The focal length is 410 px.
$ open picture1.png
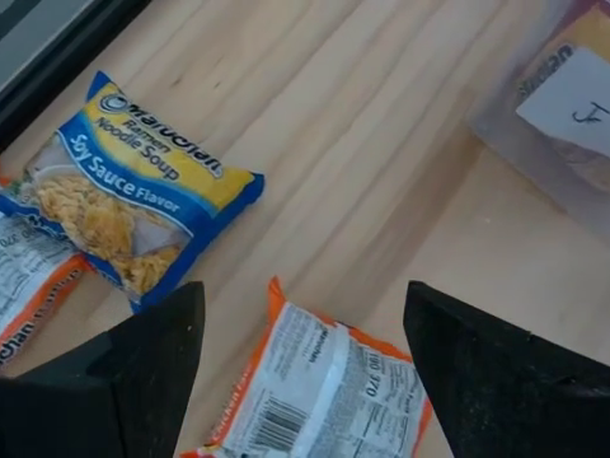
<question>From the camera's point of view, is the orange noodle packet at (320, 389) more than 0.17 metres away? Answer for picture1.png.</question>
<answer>Yes.</answer>
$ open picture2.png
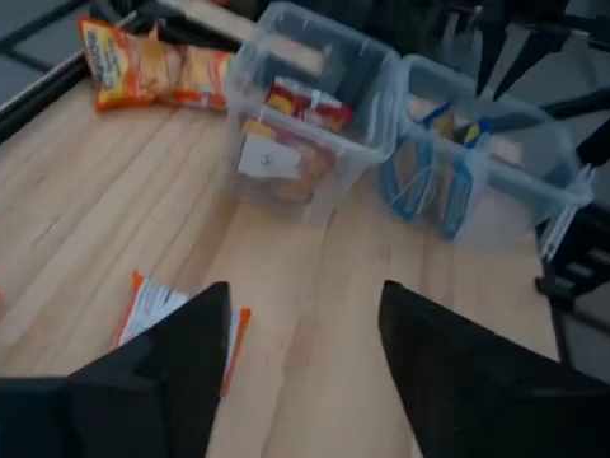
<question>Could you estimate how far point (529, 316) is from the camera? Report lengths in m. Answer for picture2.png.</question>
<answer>0.58 metres.</answer>
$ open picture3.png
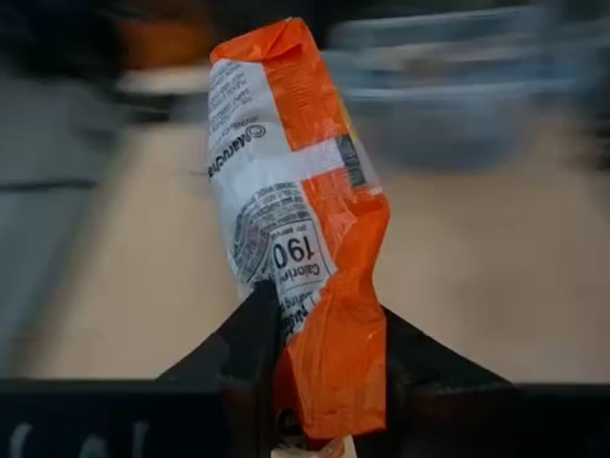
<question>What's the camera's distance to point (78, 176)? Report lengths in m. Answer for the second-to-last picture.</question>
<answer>0.46 metres.</answer>
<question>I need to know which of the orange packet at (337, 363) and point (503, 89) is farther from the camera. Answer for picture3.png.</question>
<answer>Point (503, 89).</answer>
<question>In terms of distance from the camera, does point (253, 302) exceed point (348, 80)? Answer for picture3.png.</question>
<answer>No.</answer>
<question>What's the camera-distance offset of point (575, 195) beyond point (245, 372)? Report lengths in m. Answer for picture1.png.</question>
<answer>0.06 metres.</answer>
